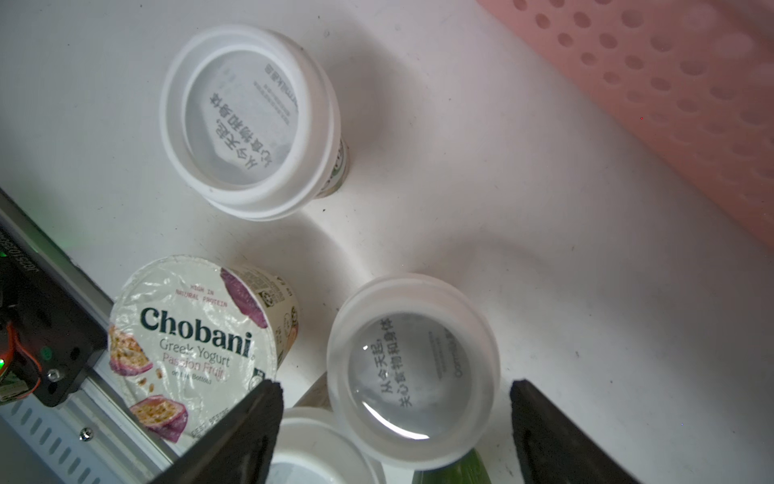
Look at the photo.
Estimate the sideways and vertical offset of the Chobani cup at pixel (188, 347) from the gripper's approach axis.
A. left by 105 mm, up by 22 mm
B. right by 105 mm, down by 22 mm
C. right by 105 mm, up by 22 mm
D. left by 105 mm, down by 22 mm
D.
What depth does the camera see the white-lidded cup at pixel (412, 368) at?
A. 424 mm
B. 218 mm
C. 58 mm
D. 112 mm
D.
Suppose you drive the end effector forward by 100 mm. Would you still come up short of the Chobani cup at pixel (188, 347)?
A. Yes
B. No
B.
